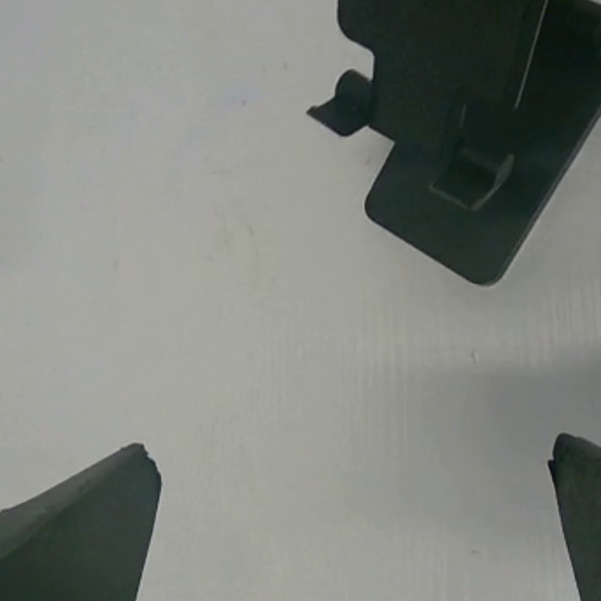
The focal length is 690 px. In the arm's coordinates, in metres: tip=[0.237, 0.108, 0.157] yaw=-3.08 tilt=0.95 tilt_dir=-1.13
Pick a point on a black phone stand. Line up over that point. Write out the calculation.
Black phone stand: pixel (480, 102)
Going straight down, the gripper lands at: (527, 406)
Error right in the image ~ 0.007 m, ignoring height (the point only appears left of the landing spot because of the viewpoint)
Error up in the image ~ 0.098 m
Image right, in the arm's axes = (cos(yaw), sin(yaw)) = (cos(-3.08), sin(-3.08)) = (-0.998, -0.062)
Image up, in the arm's axes = (-sin(yaw), cos(yaw)) = (0.062, -0.998)
Move = error right * image right + error up * image up = 0.007 * (-0.998, -0.062) + 0.098 * (0.062, -0.998) = (-0.001, -0.098) m
New position = tip + move = (0.237, 0.108) + (-0.001, -0.098) = (0.236, 0.010) m
Length of the move = sqrt((-0.001)**2 + (-0.098)**2) = 0.098 m
Lined up already (within 0.02 m)? 0.098 >= 0.02, so no
